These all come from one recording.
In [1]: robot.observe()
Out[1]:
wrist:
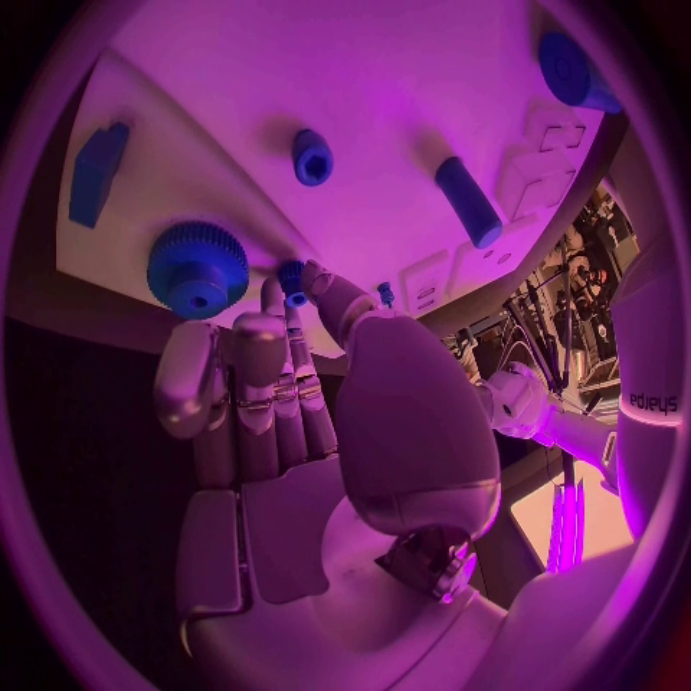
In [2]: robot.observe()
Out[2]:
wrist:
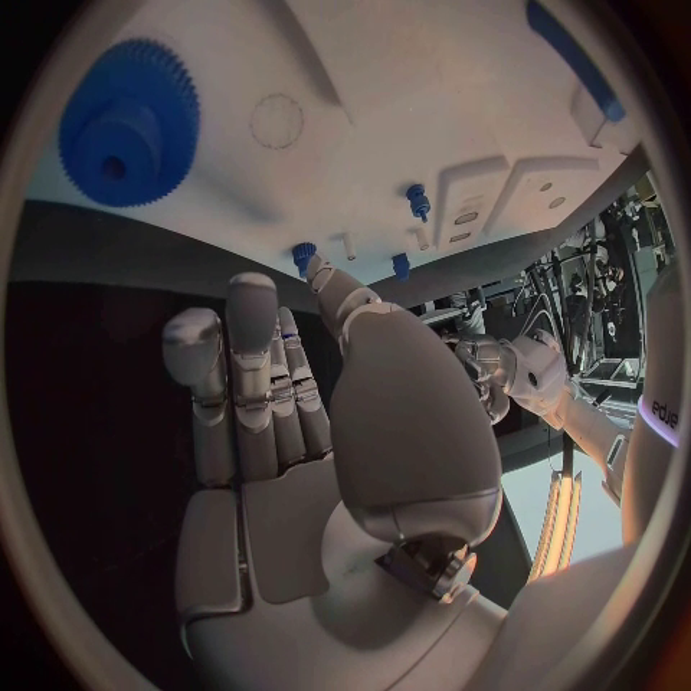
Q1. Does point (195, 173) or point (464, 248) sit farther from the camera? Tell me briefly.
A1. Point (464, 248) lies farther out.

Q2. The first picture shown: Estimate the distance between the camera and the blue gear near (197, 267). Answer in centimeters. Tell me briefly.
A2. Roughly 7.8 centimeters from the viewpoint.

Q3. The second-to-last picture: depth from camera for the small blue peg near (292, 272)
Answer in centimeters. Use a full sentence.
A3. The camera is 11.9 centimeters from the small blue peg near (292, 272).

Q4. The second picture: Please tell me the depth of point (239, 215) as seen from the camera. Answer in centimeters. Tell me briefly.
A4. That's 10.4 centimeters.

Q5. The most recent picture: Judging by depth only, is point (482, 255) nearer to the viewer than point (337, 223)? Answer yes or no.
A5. no

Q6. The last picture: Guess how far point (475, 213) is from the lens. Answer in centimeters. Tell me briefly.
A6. Close to 13.7 centimeters.

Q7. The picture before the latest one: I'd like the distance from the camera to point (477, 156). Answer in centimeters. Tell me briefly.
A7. It's about 6.9 centimeters away.

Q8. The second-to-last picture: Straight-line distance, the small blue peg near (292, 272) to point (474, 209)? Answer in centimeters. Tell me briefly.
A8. Close to 10.5 centimeters.

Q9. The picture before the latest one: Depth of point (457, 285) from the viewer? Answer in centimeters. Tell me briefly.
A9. Looks like 23.3 centimeters.

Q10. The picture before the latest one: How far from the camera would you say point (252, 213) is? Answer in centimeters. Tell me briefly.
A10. 8.3 centimeters or so.

